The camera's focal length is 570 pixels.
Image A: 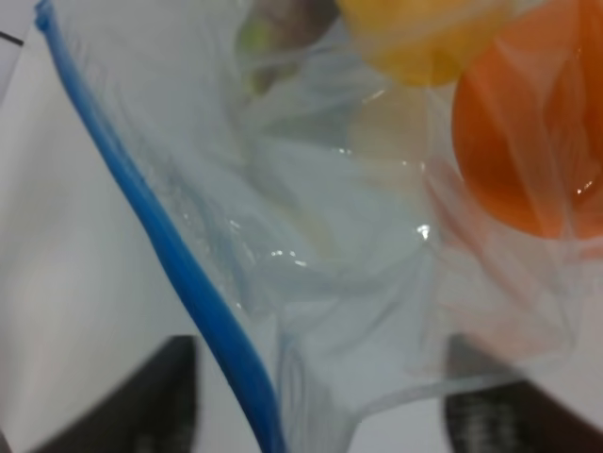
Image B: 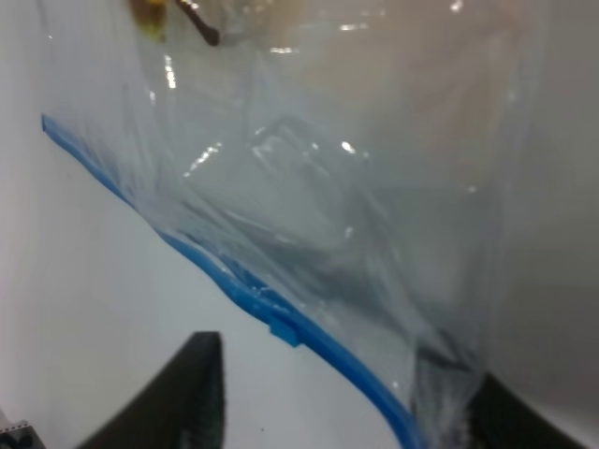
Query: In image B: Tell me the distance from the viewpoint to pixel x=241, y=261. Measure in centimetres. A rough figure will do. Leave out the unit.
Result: 20
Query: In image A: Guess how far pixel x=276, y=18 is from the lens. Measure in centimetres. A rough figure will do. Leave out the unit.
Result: 37
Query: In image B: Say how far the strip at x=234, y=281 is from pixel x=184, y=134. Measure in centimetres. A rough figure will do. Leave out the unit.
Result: 6
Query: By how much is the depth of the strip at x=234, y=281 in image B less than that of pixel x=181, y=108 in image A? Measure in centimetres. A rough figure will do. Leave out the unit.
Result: 22
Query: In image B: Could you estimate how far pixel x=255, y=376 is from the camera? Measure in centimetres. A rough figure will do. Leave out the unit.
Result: 19
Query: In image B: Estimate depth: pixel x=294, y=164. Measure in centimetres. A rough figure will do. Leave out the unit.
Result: 17
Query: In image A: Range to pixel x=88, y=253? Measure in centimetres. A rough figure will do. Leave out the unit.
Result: 46
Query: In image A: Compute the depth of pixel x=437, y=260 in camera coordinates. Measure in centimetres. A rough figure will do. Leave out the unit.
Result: 27
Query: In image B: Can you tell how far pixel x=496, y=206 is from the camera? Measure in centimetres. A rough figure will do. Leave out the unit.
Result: 13
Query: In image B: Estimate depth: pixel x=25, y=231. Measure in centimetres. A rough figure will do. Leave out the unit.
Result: 36
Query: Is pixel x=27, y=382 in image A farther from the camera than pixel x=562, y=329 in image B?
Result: Yes
